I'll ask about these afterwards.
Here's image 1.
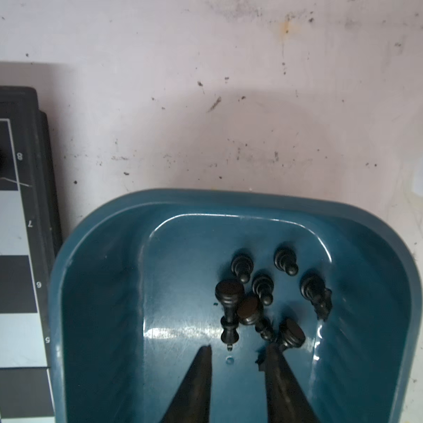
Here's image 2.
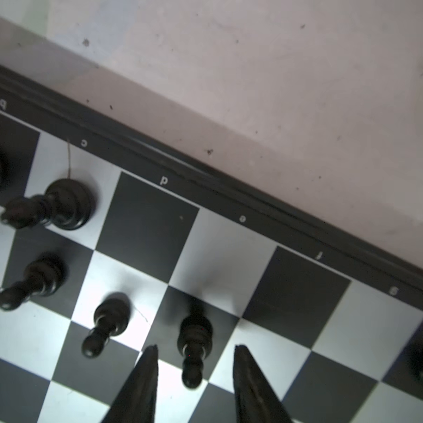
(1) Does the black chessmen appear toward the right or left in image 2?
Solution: left
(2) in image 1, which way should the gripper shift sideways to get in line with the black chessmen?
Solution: right
